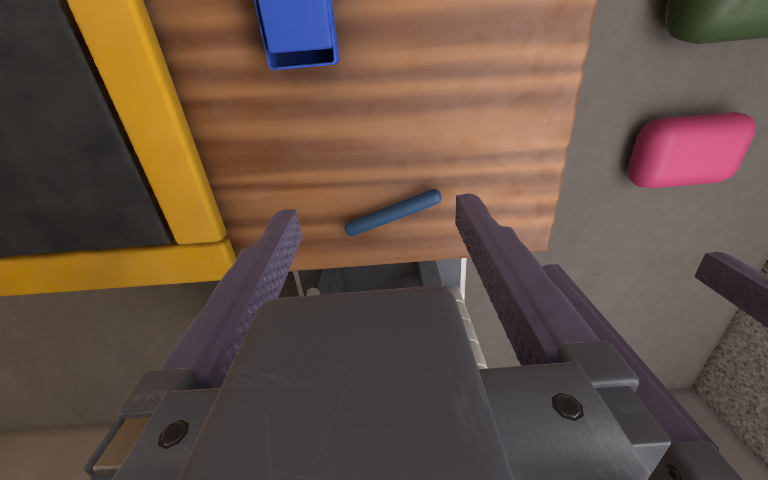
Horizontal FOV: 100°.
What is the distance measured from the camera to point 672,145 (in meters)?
0.953

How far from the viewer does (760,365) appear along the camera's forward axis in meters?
1.360

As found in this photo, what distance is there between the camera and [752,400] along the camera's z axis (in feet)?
4.601

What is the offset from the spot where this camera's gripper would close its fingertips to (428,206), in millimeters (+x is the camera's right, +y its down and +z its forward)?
(54, -25, 196)

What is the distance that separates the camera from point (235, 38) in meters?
0.297

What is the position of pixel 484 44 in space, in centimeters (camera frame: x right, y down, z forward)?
(9.4, -18.3, 30.2)

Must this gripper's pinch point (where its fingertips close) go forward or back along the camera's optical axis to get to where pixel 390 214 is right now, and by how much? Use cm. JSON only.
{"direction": "forward", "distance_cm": 19.9}

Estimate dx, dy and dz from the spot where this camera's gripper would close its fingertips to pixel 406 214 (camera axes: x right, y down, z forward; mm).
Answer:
(29, -17, 200)

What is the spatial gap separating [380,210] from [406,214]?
0.099 ft

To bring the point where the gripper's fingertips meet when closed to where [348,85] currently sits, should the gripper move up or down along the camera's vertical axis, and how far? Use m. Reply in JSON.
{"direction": "up", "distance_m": 0.139}

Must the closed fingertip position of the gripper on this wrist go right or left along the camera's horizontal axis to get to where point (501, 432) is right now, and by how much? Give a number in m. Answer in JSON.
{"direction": "right", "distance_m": 0.022}

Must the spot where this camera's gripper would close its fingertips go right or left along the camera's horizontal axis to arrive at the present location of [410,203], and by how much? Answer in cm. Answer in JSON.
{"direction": "right", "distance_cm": 3.3}

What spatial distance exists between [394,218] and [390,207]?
1.3 centimetres

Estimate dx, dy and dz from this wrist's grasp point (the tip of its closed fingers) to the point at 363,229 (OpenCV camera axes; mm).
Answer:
(-20, 0, 208)

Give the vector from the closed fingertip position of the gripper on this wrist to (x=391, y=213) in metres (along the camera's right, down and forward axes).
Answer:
(0.012, -0.018, 0.199)

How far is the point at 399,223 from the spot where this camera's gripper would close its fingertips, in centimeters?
22.6

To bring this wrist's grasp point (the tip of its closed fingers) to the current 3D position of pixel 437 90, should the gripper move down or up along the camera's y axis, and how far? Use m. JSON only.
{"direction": "up", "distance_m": 0.136}

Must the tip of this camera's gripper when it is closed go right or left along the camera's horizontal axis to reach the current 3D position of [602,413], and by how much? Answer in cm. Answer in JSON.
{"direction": "right", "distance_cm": 3.9}

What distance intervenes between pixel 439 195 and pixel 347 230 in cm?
11.3

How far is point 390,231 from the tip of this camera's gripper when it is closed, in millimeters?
230
